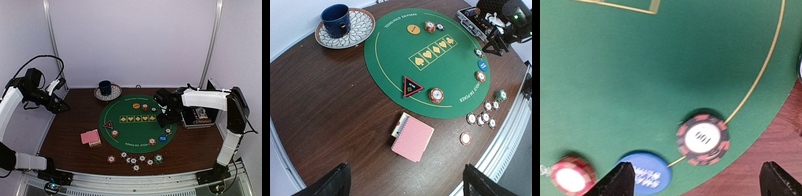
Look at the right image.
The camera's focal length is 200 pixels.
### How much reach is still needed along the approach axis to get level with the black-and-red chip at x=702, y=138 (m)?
0.05 metres

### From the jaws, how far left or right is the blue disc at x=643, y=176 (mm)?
45 millimetres left

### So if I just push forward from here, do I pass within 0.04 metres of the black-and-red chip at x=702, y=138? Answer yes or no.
yes

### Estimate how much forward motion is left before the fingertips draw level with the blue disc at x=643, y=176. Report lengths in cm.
4 centimetres

